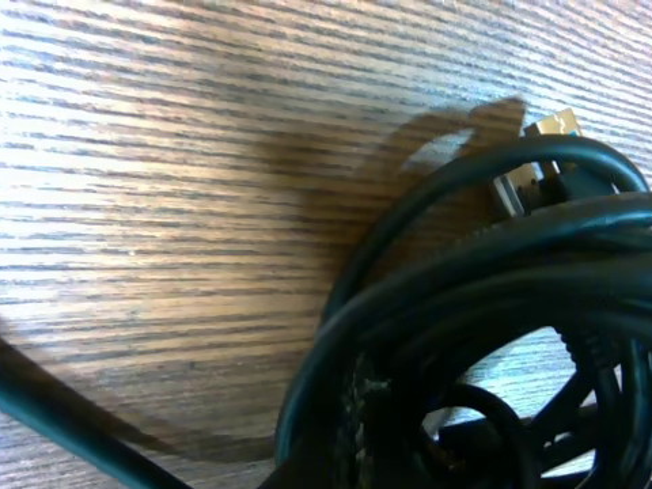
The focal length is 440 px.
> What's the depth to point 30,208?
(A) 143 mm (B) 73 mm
B
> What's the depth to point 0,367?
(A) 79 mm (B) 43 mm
A
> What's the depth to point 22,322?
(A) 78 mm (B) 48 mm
A
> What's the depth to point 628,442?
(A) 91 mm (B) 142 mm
A
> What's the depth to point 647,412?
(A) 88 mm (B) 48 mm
A
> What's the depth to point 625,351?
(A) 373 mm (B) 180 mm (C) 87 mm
C
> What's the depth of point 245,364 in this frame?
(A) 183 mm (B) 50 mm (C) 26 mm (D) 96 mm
D
